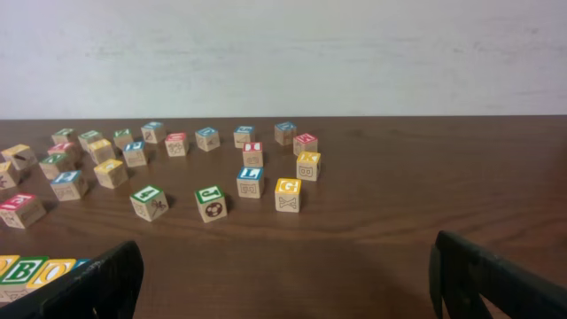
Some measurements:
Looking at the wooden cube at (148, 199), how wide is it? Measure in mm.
40
